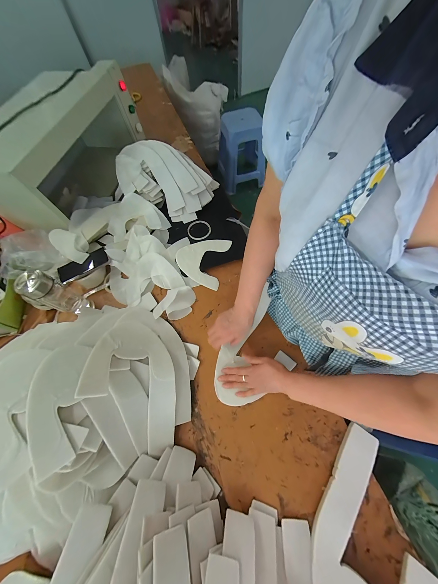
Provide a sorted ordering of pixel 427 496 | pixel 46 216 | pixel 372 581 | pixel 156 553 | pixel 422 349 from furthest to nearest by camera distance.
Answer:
pixel 46 216, pixel 427 496, pixel 372 581, pixel 156 553, pixel 422 349

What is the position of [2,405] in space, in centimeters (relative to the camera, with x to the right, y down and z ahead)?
(-37.3, 19.6, 33.6)

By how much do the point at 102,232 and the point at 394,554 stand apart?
1.09 meters

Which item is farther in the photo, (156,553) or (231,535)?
(231,535)

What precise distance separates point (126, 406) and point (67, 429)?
0.10 meters

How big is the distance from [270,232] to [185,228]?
412 mm

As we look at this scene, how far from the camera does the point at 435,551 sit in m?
0.40

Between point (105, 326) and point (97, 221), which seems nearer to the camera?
point (105, 326)

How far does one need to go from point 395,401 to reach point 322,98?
379mm

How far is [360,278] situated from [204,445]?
0.50m

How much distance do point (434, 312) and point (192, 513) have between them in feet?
1.65

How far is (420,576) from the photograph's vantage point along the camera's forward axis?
0.33m

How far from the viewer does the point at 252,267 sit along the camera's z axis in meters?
0.44

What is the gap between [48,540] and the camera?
0.37m

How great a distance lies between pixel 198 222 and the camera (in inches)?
28.50

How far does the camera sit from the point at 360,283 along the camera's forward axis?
19.2 centimetres

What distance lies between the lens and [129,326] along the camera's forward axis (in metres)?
0.52

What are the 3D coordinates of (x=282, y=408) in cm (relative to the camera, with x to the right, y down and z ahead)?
(15.7, 29.1, 48.7)

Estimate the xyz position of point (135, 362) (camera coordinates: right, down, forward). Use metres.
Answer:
(-0.197, 0.166, 0.459)

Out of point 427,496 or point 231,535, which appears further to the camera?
point 427,496

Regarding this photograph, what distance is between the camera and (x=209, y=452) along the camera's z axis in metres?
0.46

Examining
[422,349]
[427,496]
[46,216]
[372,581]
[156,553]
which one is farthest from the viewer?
[46,216]

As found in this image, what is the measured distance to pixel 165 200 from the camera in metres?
0.76
